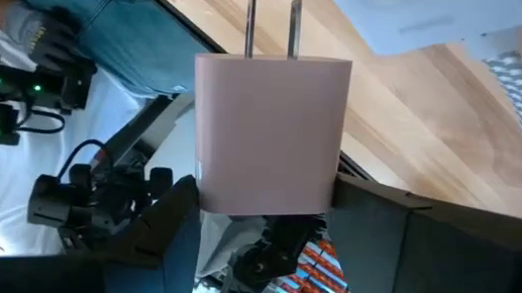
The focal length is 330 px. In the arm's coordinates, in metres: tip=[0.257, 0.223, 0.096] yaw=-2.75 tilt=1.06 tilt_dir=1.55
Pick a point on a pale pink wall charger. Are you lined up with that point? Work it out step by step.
Pale pink wall charger: at (272, 129)
Where the gripper would land if it went straight down: (252, 186)
Offset right in the image ≈ -0.005 m (measured parallel to the ground, though from here the point appears right of the landing spot)
Offset up in the image ≈ 0.011 m
Image right, in the arm's axes = (cos(yaw), sin(yaw)) = (cos(-2.75), sin(-2.75)) = (-0.924, -0.382)
Image up, in the arm's axes = (-sin(yaw), cos(yaw)) = (0.382, -0.924)
Move = offset right × image right + offset up × image up = -0.005 × (-0.924, -0.382) + 0.011 × (0.382, -0.924) = (0.009, -0.008) m
Target = tip + move = (0.257, 0.223) + (0.009, -0.008) = (0.266, 0.215) m
Length of the move = √(0.009² + (-0.008)²) = 0.012 m
Lined up (within 0.02 m)? 0.012 < 0.02, so yes
